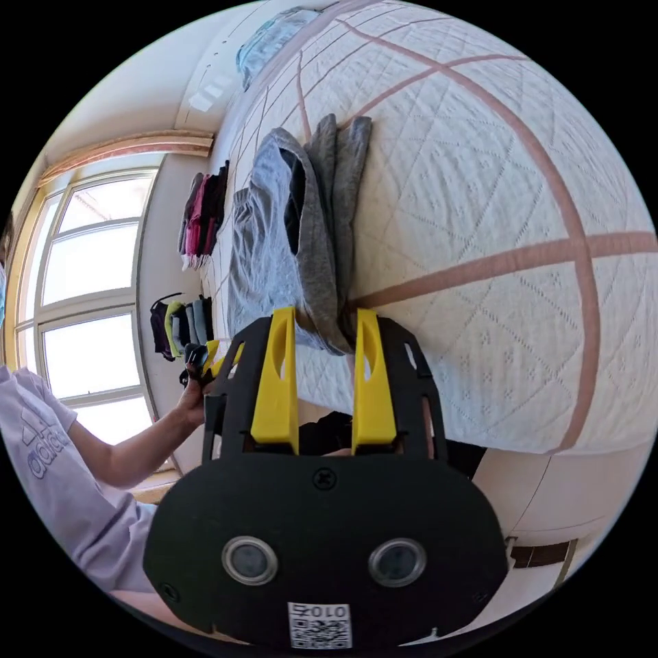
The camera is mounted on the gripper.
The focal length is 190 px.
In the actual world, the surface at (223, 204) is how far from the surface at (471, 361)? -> Around 89.0 cm, point to point.
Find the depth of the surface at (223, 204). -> It's roughly 58.6 cm from the lens.
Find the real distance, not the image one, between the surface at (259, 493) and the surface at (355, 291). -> Around 16.2 cm, point to point.
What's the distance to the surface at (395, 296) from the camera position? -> 14.3 cm or so.
